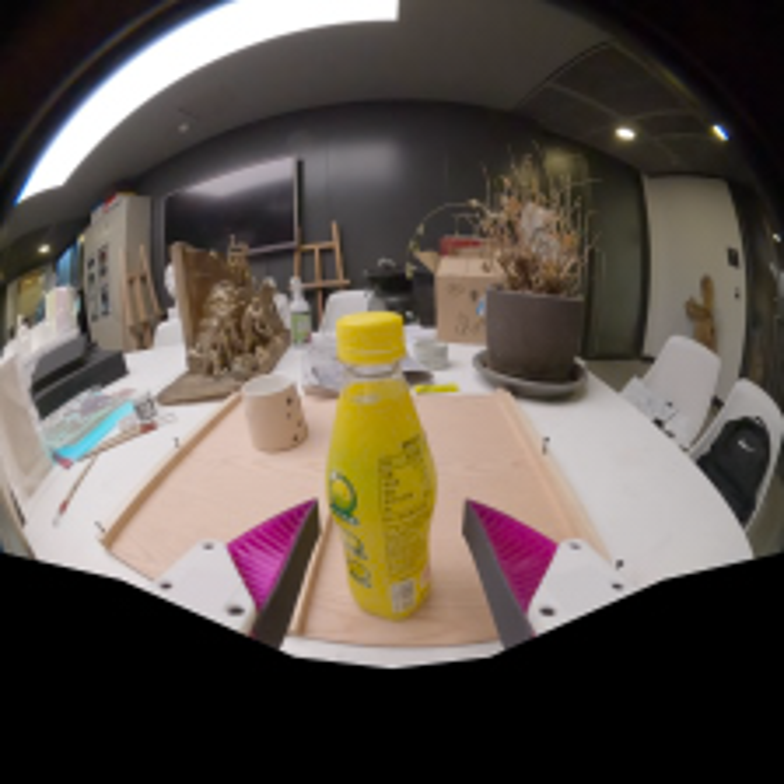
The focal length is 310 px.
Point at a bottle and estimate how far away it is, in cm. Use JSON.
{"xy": [379, 463], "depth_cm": 14.1}
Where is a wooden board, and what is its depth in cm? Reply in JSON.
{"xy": [484, 449], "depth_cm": 41.9}
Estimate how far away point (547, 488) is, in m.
0.327
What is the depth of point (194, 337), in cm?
68.4
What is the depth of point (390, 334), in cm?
13.0
